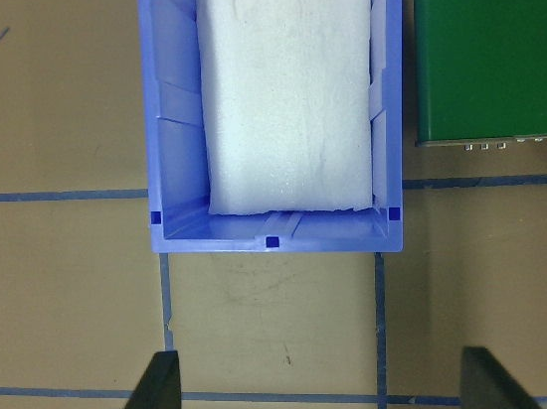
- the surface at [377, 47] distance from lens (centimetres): 39.3
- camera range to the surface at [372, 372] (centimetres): 50.9
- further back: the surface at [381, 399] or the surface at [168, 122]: surface at [381, 399]
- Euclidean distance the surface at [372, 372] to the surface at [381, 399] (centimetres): 3.2
